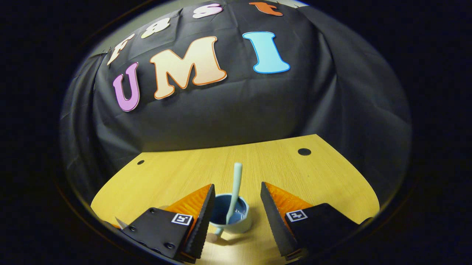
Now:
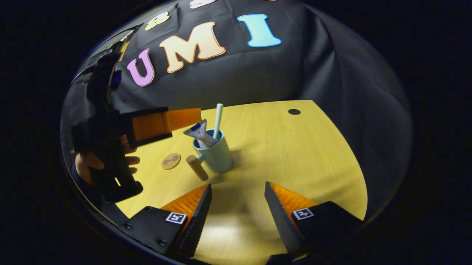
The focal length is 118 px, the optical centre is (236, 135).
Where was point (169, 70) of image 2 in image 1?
[156, 95]
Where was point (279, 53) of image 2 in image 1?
[286, 81]
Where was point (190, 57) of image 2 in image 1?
[183, 81]
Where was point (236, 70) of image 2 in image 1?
[237, 102]
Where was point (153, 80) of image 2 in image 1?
[138, 105]
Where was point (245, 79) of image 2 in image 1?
[247, 114]
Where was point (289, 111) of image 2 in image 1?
[298, 151]
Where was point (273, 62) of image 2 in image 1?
[279, 93]
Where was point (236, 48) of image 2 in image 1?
[240, 73]
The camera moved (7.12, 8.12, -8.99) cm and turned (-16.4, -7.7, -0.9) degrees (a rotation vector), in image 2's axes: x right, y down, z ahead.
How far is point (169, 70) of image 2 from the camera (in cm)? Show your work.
Match in image 1: (156, 95)
Lens distortion: too large to triangulate
Depth ≈ 50.2 cm
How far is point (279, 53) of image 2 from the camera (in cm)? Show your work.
Match in image 1: (286, 81)
Lens distortion: too large to triangulate
Depth ≈ 41.4 cm
